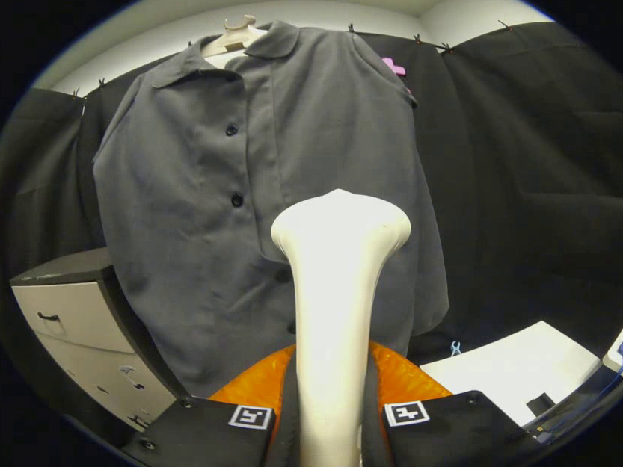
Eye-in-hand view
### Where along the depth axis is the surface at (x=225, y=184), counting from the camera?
The camera sees the surface at (x=225, y=184) at a depth of 10.7 in.

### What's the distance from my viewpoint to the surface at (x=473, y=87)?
The surface at (x=473, y=87) appears at a camera distance of 29.1 in.

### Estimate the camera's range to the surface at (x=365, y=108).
The surface at (x=365, y=108) lies at roughly 10.7 in from the camera.

